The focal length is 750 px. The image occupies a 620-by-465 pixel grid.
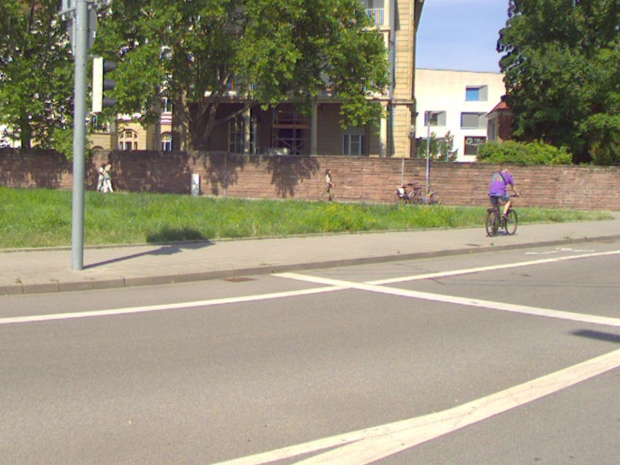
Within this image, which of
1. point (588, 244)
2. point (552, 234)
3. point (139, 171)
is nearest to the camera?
point (588, 244)

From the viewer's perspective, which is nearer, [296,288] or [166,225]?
[296,288]

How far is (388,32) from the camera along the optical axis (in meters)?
48.4

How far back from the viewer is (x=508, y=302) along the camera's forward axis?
10339mm

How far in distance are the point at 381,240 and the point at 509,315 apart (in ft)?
27.1

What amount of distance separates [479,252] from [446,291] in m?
6.66

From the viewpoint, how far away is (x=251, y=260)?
12937 millimetres

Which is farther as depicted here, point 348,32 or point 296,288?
point 348,32

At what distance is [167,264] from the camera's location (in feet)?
38.7

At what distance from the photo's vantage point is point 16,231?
13803 millimetres

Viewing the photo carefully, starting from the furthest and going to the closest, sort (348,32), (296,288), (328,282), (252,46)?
(348,32)
(252,46)
(328,282)
(296,288)

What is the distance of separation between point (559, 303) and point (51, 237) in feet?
28.0

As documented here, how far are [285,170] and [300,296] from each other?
29.7m

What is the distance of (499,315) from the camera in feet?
30.7

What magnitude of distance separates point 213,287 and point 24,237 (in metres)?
4.62

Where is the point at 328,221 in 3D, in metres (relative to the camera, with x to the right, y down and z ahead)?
(0.39, -0.26, 18.75)

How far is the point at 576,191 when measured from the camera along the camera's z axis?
41352mm

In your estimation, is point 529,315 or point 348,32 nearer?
point 529,315

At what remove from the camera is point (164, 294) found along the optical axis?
385 inches

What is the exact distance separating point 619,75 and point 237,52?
2227 cm

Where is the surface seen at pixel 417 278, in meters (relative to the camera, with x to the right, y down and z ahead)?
(1.65, 0.69, 12.43)

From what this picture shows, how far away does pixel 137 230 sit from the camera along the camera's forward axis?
1539 cm

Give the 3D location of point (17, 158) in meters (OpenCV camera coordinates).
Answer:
(-17.27, -4.17, 41.96)
